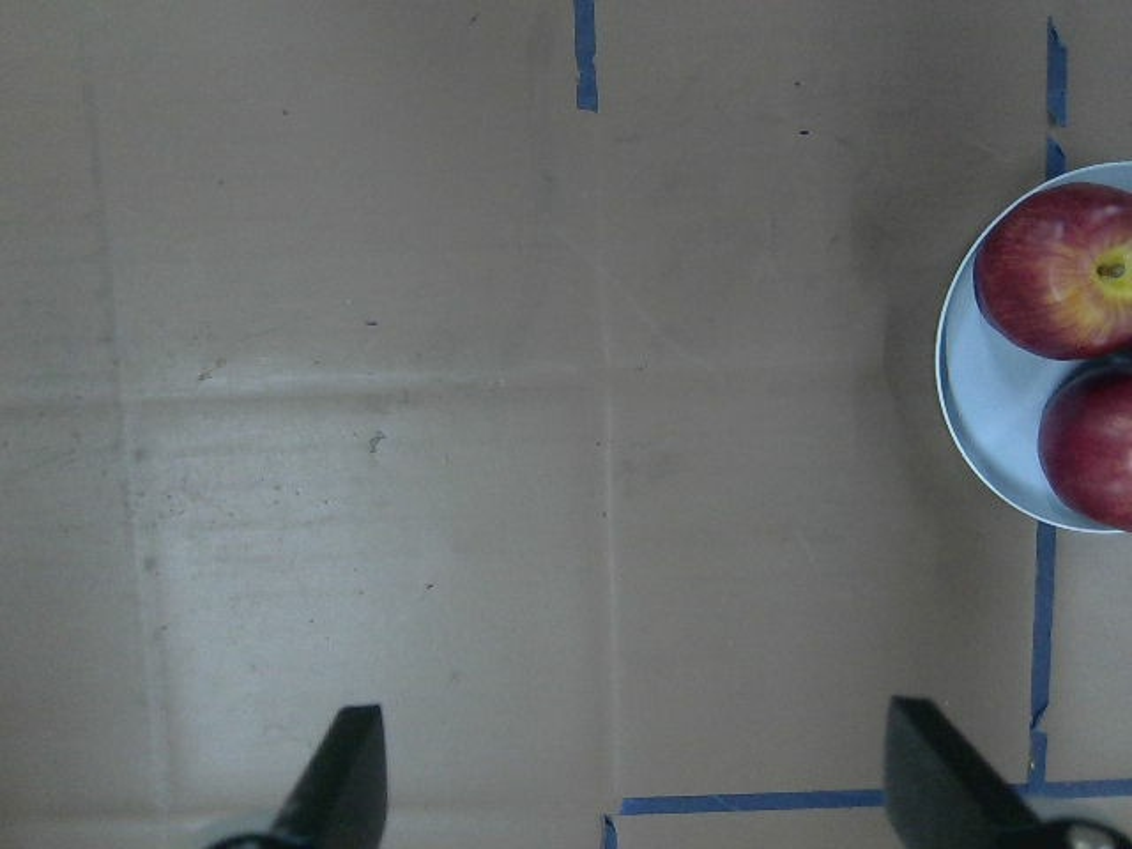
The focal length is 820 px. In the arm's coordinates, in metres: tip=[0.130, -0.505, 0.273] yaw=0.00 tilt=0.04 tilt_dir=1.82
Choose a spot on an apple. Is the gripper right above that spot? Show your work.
Apple: pixel (1055, 260)
Where the gripper would land: (600, 509)
Offset right in the picture ≈ 0.197 m
Offset up in the picture ≈ 0.115 m
Picture right, in the arm's axes = (cos(yaw), sin(yaw)) = (cos(0.00), sin(0.00)) = (1.000, 0.000)
Picture up, in the arm's axes = (-sin(yaw), cos(yaw)) = (0.000, 1.000)
Move = offset right · picture right + offset up · picture up = 0.197 · (1.000, 0.000) + 0.115 · (0.000, 1.000) = (0.197, 0.115) m
New position = tip + move = (0.130, -0.505) + (0.197, 0.115) = (0.327, -0.390) m
Length of the move = √(0.197² + 0.115²) = 0.228 m
Lined up (within 0.02 m)? 0.228 ≥ 0.02, so no
